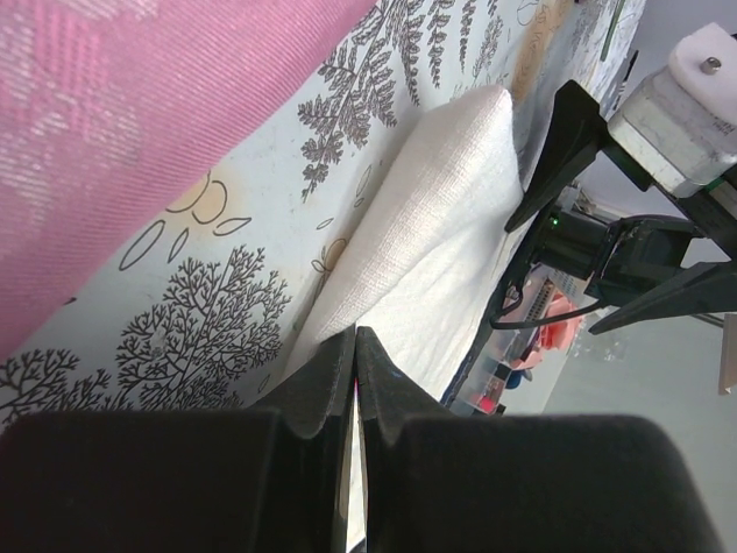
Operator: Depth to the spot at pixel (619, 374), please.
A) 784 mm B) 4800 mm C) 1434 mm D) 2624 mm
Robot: D
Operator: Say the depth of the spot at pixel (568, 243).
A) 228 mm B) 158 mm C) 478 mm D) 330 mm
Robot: C
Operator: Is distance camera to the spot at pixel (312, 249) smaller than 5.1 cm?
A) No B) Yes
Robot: A
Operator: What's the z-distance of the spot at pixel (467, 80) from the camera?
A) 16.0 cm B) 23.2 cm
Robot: A
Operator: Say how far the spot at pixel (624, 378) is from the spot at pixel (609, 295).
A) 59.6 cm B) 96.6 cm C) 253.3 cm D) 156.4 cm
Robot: C
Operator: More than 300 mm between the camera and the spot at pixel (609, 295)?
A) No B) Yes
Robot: B
